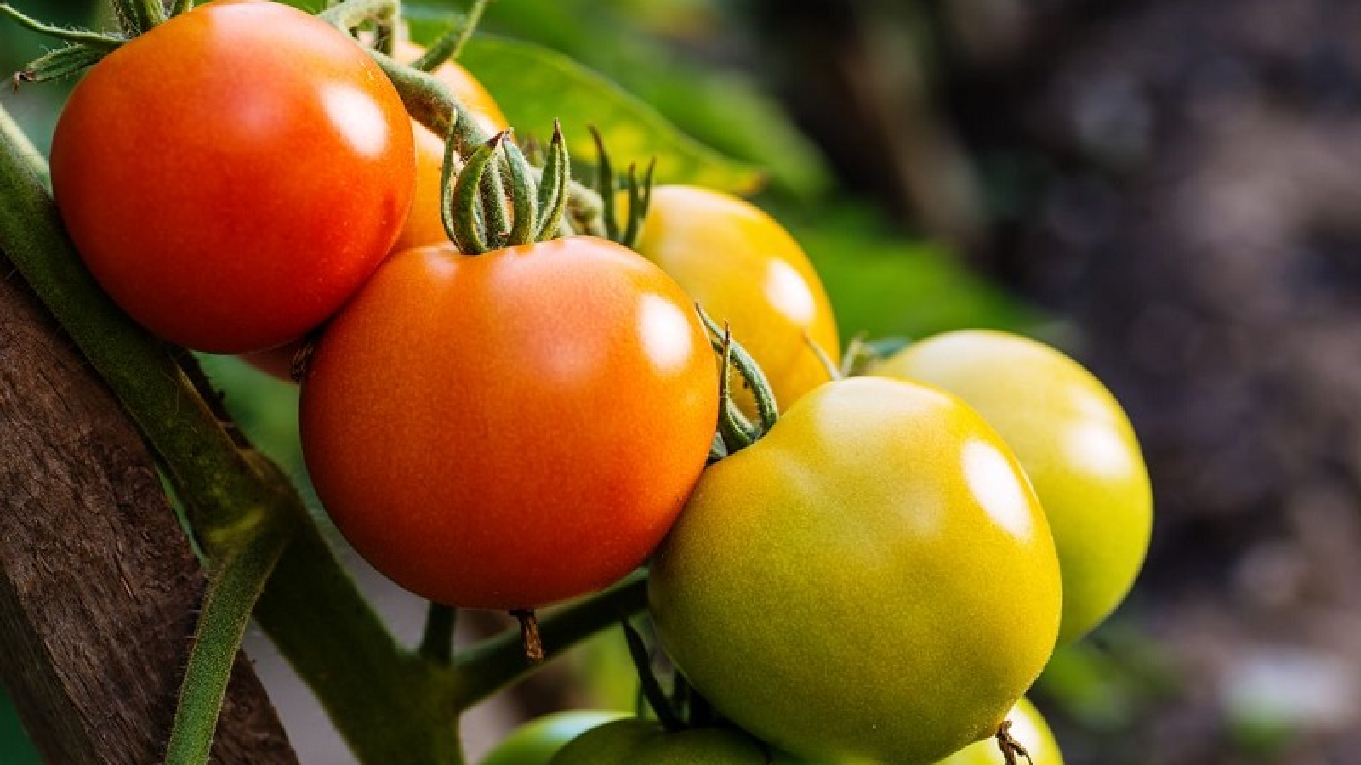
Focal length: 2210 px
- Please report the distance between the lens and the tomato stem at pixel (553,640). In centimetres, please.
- About 37.5 cm.
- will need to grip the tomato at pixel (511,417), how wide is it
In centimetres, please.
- It measures about 5.9 cm.
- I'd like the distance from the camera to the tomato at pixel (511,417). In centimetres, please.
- 30.9 cm, roughly.
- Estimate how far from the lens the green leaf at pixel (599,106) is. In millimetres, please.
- I'd say 433 mm.
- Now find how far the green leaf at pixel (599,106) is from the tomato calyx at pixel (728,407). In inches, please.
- It comes to 4.5 in.
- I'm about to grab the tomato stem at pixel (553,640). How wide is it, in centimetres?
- Something like 0.6 cm.
